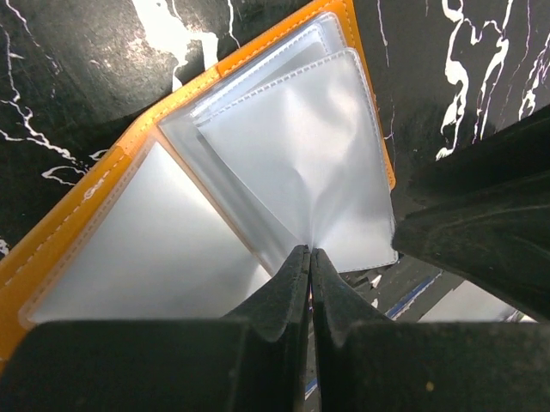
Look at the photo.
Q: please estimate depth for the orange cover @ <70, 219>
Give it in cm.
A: 10.5
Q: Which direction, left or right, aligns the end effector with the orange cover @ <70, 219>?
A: left
